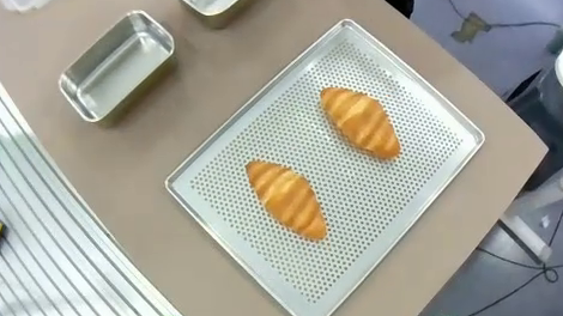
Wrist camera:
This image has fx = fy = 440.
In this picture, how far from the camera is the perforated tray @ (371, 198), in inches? Around 25.1in.
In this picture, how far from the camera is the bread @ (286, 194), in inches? Around 23.1in.
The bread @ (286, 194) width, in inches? Around 2.6in, I'd say.
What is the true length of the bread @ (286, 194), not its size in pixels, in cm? Probably 14.5cm.
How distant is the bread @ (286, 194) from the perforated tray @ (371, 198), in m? Around 0.133m.
